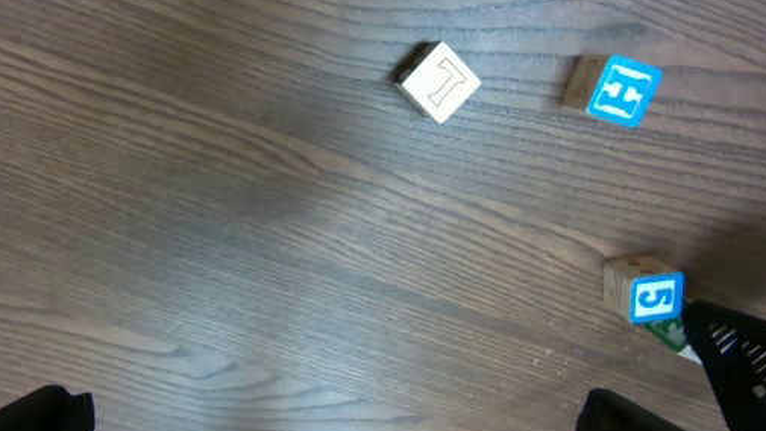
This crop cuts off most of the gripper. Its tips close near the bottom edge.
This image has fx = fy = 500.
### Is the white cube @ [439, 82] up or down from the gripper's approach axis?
up

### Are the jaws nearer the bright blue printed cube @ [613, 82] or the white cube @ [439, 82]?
the white cube

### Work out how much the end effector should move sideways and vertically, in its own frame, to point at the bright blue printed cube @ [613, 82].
right 15.4 cm and up 3.5 cm

